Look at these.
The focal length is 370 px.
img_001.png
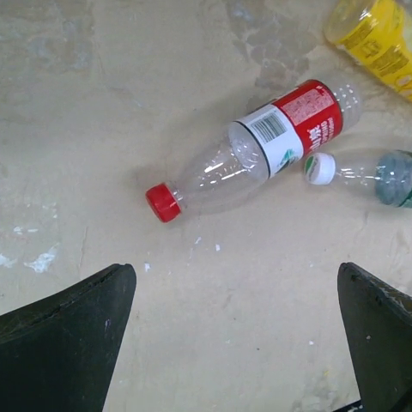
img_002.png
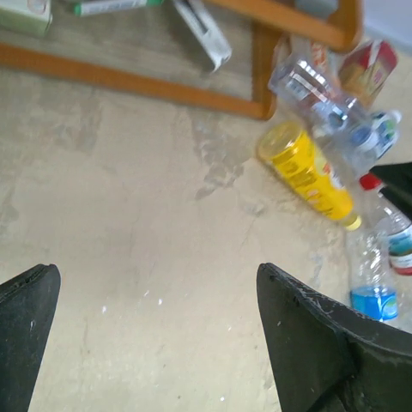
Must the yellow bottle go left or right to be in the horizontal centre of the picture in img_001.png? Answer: left
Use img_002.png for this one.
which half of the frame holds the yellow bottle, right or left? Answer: right
